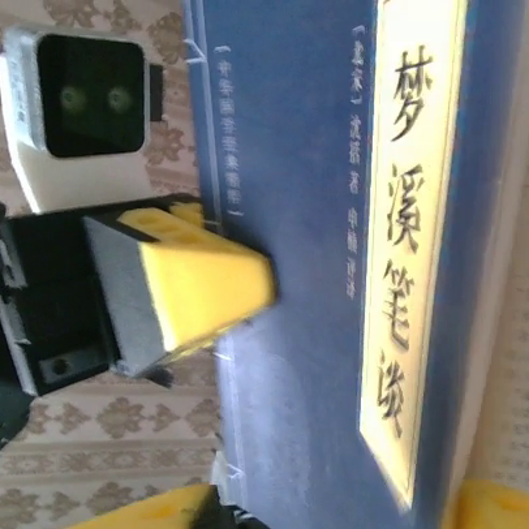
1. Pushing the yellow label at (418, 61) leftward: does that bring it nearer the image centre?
Yes.
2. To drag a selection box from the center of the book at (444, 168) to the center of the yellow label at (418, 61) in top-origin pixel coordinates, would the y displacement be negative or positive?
Negative.
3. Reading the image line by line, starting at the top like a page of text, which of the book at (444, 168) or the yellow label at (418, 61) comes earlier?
The yellow label.
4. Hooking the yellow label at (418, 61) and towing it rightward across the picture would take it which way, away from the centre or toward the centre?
Away from the centre.
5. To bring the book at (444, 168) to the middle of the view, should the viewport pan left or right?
Right.
